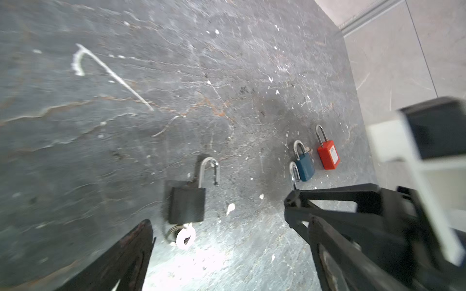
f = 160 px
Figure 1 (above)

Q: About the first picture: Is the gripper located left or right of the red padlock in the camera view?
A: Left
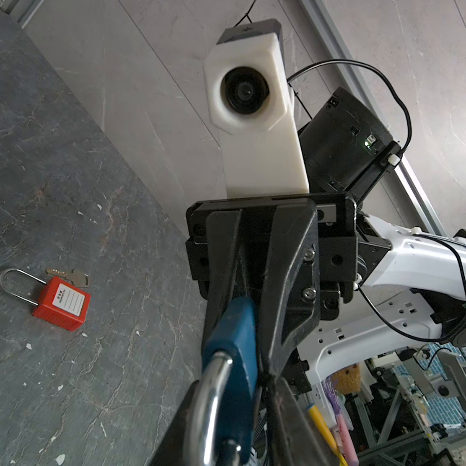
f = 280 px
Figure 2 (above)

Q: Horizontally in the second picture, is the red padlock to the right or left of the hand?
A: Left
